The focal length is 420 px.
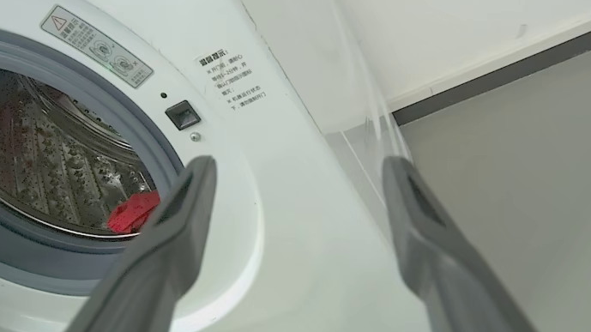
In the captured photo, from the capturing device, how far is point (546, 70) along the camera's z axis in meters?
0.89

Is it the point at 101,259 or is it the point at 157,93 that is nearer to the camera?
the point at 157,93

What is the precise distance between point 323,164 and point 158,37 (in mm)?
158

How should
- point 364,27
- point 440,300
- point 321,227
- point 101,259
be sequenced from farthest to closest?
point 364,27
point 101,259
point 321,227
point 440,300

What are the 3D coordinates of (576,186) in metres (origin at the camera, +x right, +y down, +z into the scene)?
(0.446, 0.032, 0.668)

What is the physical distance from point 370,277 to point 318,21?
0.991ft

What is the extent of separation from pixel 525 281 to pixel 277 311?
0.37 metres

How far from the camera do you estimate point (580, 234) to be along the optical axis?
0.61 m

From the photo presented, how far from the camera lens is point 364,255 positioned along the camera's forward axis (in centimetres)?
41.3

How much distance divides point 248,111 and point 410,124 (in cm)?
75.6

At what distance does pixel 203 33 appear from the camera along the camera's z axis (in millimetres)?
280

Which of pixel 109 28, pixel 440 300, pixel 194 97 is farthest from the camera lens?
pixel 194 97

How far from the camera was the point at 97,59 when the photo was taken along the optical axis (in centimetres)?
32.0

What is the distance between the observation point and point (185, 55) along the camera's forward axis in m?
0.29

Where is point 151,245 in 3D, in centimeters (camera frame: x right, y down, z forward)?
(-2.8, 1.5, 8.1)

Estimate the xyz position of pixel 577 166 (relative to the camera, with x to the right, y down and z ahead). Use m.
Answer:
(0.465, 0.001, 0.693)

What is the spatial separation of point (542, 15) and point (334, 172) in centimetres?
73.3

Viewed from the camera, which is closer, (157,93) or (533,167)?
(157,93)

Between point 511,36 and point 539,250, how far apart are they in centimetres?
46.7

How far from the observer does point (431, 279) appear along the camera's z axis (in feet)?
0.27

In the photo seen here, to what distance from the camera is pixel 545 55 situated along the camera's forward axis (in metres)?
0.88

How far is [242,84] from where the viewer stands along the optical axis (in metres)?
0.30

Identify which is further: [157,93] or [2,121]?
[2,121]
